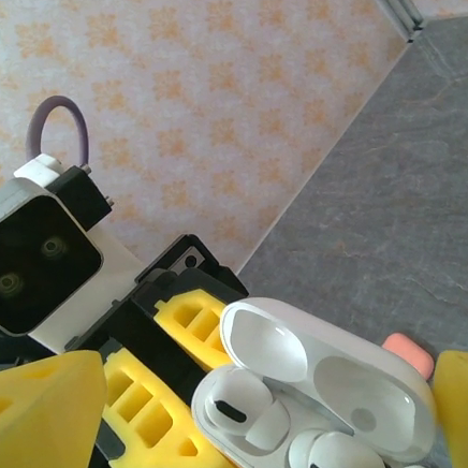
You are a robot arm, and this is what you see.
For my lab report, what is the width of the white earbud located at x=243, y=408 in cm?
1.3

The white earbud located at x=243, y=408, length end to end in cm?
2.1

